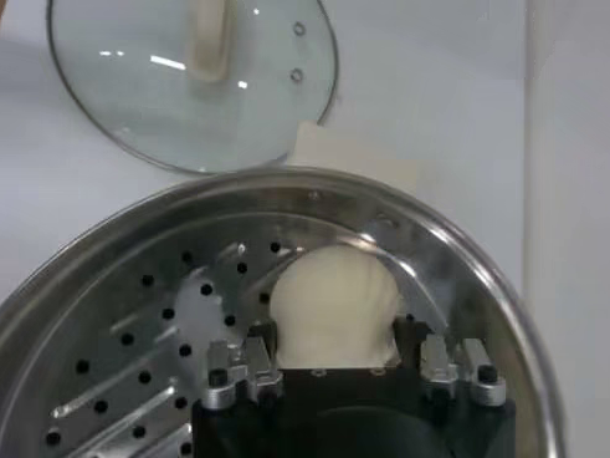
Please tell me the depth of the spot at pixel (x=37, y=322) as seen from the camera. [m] 0.187 meters
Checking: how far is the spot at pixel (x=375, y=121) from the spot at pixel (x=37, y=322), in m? 0.393 meters
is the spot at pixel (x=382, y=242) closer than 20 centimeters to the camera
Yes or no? no
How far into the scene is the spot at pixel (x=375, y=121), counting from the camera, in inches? 18.8 inches
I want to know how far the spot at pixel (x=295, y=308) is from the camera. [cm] 22.7 centimeters
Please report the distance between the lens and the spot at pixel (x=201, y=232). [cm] 24.4 centimeters
